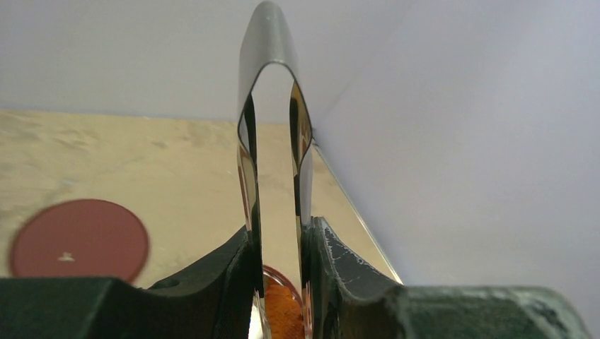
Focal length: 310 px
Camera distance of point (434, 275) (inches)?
about 27.1 in
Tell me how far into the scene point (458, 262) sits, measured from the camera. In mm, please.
about 650 mm
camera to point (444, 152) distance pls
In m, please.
about 0.660 m
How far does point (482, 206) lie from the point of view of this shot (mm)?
about 613 mm
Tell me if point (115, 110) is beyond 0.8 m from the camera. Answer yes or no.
no
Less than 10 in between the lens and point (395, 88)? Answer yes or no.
no
